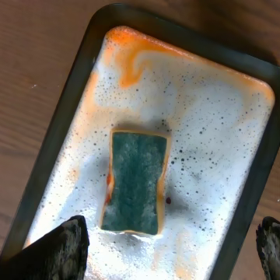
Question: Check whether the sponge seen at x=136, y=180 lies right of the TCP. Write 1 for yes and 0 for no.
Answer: 0

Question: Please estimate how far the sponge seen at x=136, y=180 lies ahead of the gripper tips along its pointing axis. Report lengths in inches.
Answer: It's 4.4 in.

